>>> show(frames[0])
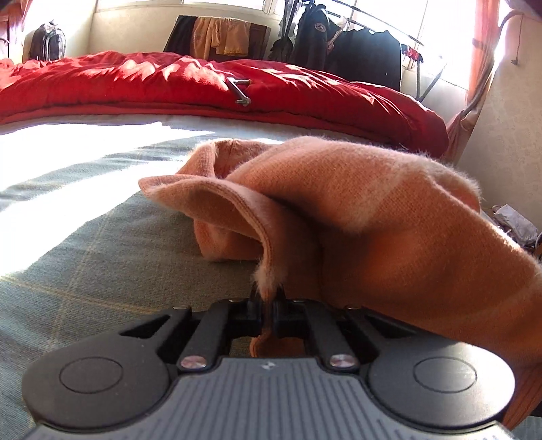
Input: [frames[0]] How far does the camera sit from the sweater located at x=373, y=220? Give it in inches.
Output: 4.2 inches
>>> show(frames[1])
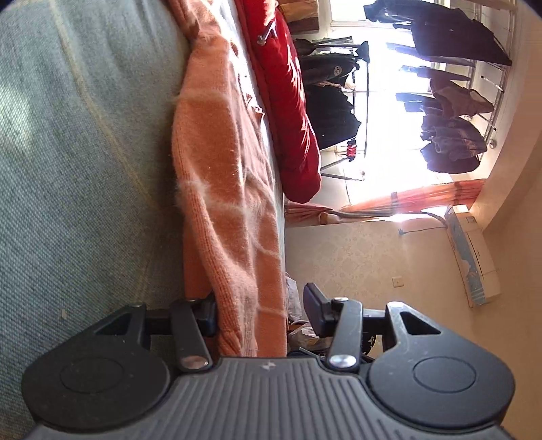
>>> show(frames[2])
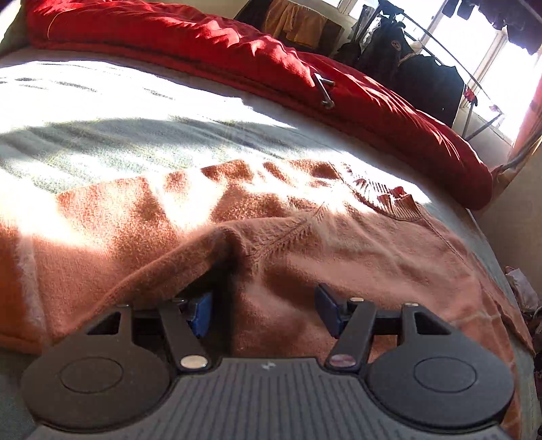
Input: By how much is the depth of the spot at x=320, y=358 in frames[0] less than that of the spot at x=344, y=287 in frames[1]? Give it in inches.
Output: 70.0 inches
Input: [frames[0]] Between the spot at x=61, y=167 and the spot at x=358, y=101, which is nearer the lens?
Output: The spot at x=61, y=167
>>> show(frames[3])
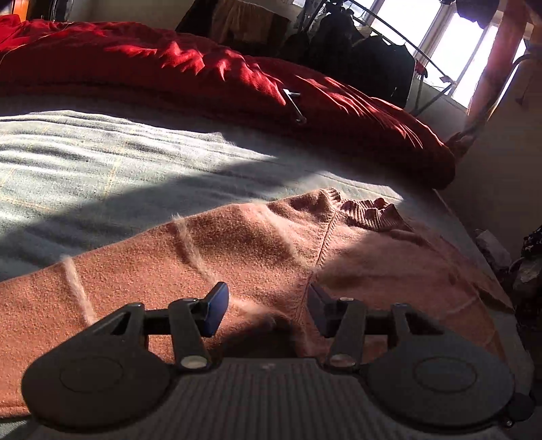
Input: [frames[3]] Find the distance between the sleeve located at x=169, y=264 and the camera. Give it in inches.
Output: 8.3 inches
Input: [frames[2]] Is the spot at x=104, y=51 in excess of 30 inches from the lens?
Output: No
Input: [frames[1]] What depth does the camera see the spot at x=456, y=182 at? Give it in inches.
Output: 72.5 inches
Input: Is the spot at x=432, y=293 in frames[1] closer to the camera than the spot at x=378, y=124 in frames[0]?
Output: No
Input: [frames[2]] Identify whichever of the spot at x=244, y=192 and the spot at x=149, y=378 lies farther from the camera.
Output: The spot at x=244, y=192
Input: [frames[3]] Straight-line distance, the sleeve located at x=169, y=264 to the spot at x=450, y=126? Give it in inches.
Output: 95.2 inches
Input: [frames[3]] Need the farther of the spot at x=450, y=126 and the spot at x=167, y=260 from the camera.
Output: The spot at x=450, y=126
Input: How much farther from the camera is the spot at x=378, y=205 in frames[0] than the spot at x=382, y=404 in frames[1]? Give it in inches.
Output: 2.4 inches
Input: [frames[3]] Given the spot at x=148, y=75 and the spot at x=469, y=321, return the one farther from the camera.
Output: The spot at x=148, y=75
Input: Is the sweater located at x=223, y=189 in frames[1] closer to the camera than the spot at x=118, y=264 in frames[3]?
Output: Yes
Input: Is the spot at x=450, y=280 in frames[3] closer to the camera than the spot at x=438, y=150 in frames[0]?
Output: Yes
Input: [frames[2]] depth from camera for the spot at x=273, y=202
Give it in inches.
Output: 8.7 inches
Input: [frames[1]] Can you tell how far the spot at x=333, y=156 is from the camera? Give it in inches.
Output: 113.3 inches
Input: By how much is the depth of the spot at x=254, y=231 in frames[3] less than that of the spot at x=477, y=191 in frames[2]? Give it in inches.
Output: 15.0 inches
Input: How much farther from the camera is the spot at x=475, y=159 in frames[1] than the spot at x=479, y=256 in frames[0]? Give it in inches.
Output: 60.7 inches
